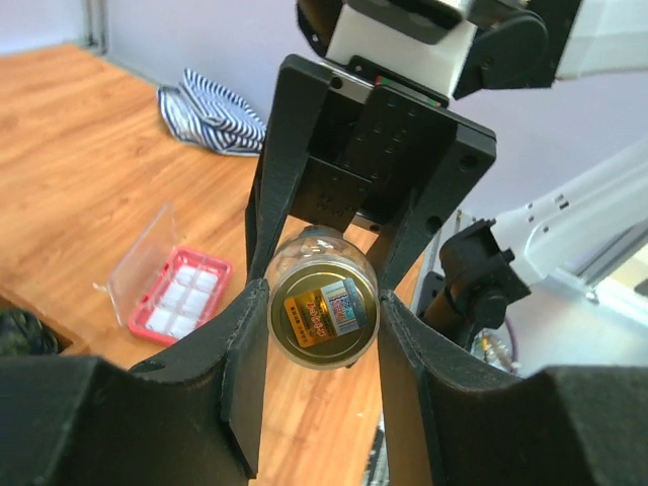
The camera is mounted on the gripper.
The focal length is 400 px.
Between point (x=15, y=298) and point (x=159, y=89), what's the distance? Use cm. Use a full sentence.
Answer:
The distance of point (x=15, y=298) from point (x=159, y=89) is about 47.6 cm.
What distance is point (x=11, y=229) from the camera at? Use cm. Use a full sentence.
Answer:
The camera depth at point (x=11, y=229) is 39.3 cm.
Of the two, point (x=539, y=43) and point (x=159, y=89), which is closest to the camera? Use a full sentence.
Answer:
Between point (x=539, y=43) and point (x=159, y=89), the one that comes first in depth is point (x=539, y=43).
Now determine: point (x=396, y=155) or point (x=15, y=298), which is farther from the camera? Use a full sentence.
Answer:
When point (x=396, y=155) and point (x=15, y=298) are compared by camera distance, the farther is point (x=15, y=298).
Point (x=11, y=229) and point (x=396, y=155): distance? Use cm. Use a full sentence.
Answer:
The actual distance between point (x=11, y=229) and point (x=396, y=155) is close to 40.7 cm.
